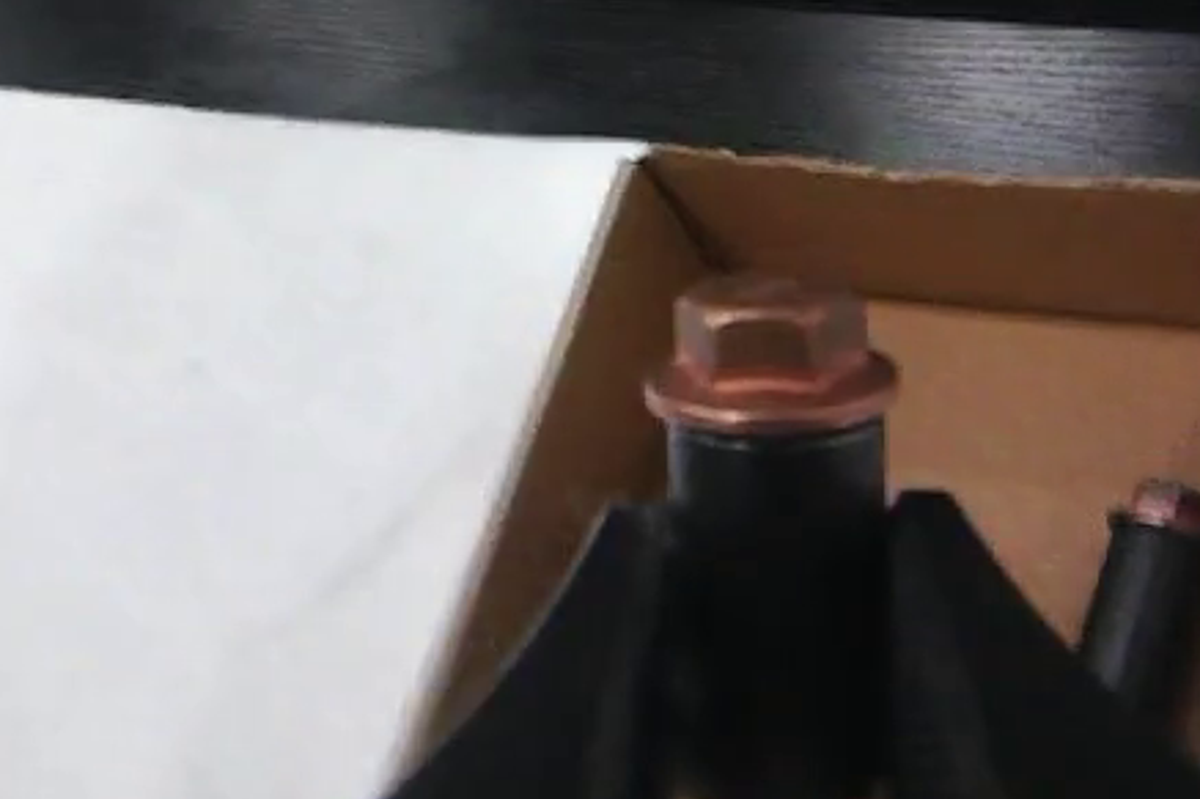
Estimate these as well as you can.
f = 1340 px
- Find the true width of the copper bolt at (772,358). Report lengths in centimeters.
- 1.6cm
